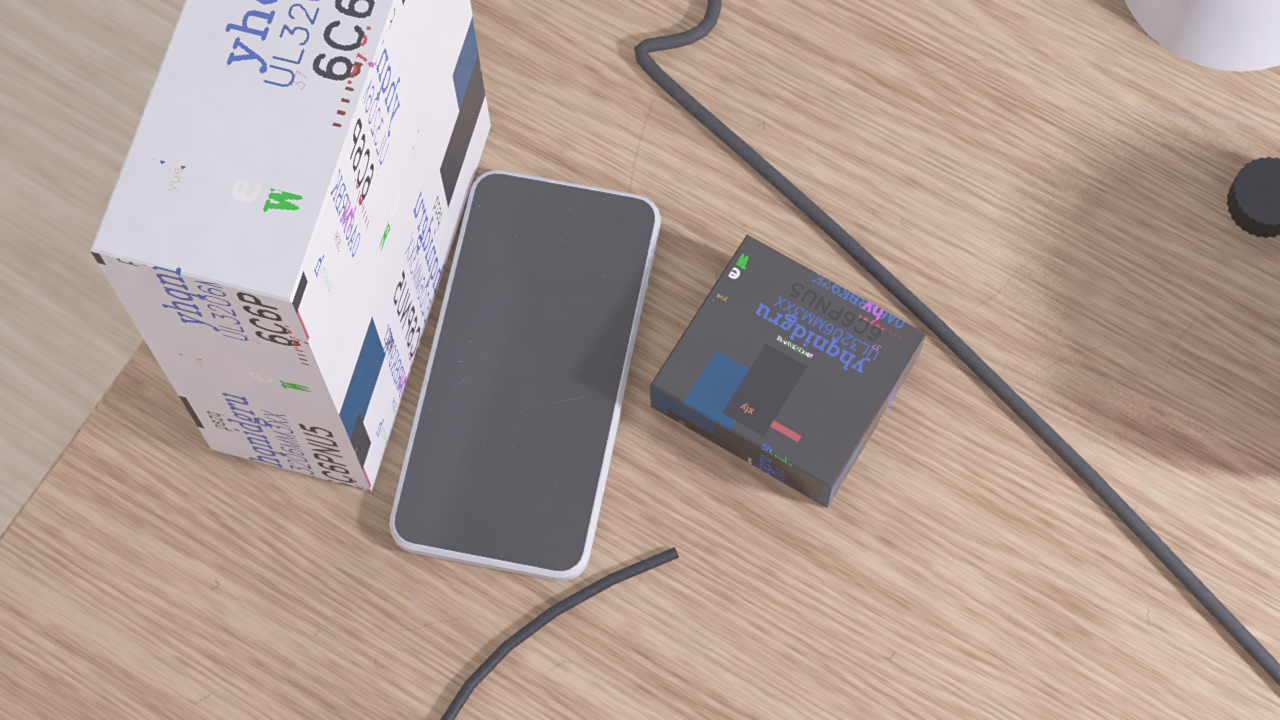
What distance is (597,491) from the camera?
86.2cm

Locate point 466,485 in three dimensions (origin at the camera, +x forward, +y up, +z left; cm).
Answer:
(86.3, -4.6, 6.4)

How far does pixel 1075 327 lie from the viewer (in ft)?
2.920

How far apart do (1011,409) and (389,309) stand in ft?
0.774

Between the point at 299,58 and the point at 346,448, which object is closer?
the point at 299,58

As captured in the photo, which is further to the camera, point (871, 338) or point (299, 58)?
point (871, 338)

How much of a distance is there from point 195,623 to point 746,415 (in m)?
0.215

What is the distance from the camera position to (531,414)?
2.862 ft

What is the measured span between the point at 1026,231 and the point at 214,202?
344 mm

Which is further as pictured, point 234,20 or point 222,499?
point 222,499

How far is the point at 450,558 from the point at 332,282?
163mm

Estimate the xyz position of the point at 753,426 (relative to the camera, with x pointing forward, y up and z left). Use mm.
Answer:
(850, -24, -41)

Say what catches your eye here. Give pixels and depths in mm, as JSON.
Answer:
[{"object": "box", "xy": [786, 370], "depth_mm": 857}]

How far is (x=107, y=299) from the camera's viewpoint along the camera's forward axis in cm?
181.2

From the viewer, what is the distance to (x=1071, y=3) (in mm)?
936

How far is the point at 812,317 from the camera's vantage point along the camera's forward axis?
86.4 centimetres

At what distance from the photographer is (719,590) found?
85.7 centimetres

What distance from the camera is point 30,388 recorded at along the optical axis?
5.867 ft
